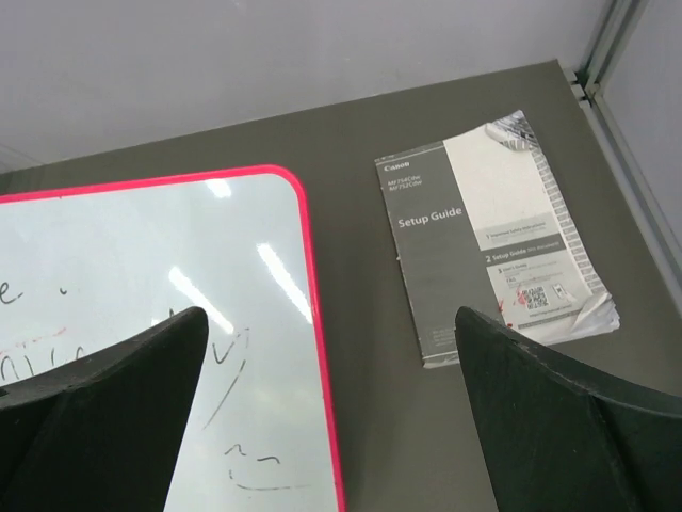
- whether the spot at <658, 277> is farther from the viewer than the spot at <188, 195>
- yes
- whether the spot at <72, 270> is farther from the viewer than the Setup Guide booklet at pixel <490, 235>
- no
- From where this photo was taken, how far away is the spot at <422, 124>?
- ~53.9 centimeters
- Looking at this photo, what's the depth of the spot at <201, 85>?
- ~54.0 centimeters
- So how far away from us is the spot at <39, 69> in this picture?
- ~49.6 centimeters
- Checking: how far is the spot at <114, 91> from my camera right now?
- ~53.4 centimeters
